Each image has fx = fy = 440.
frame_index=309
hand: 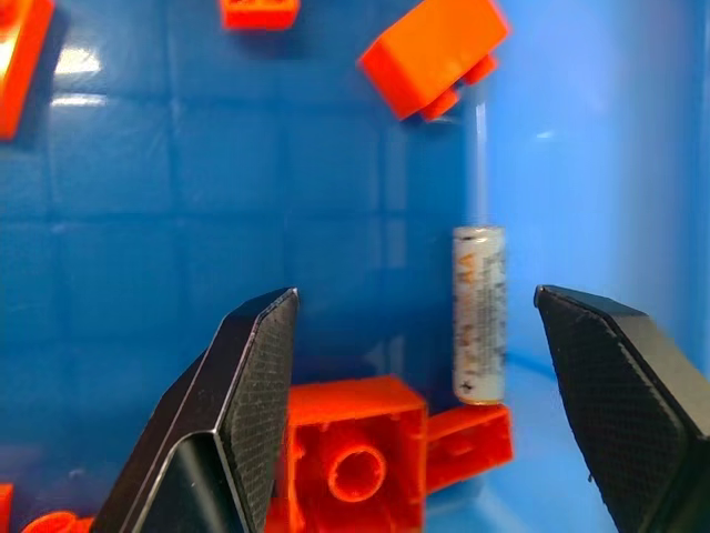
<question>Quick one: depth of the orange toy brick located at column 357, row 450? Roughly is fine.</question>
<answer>103 millimeters</answer>
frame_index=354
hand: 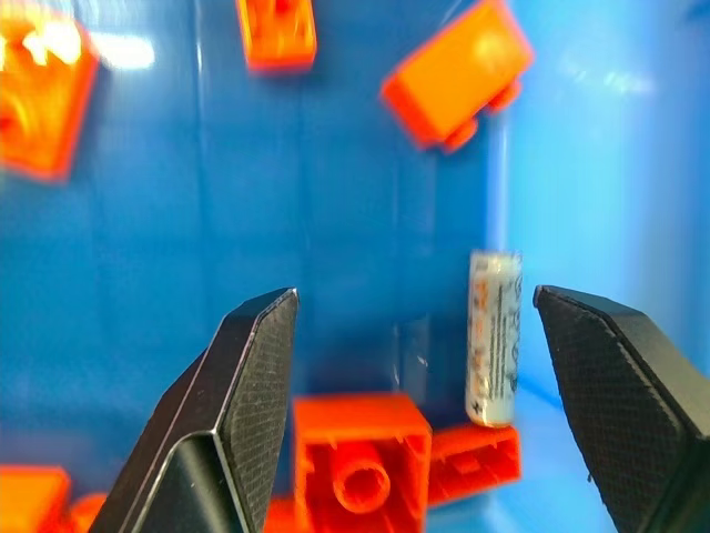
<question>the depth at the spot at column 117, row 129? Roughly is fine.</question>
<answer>107 millimeters</answer>
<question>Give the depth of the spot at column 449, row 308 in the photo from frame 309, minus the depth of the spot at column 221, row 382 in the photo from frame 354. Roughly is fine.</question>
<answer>66 millimeters</answer>
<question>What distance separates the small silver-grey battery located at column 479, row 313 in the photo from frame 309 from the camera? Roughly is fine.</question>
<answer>117 millimeters</answer>
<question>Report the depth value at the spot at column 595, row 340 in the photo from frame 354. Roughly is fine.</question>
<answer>78 millimeters</answer>
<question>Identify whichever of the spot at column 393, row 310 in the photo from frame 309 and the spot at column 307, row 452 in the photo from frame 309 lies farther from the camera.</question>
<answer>the spot at column 393, row 310 in the photo from frame 309</answer>
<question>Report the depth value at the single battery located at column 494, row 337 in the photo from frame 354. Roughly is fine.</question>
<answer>121 millimeters</answer>
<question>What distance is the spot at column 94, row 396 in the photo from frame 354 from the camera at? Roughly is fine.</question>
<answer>112 millimeters</answer>
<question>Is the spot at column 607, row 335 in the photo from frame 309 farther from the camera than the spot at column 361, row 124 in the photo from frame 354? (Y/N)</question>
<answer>N</answer>
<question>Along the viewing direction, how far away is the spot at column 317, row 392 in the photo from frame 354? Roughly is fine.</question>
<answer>127 millimeters</answer>
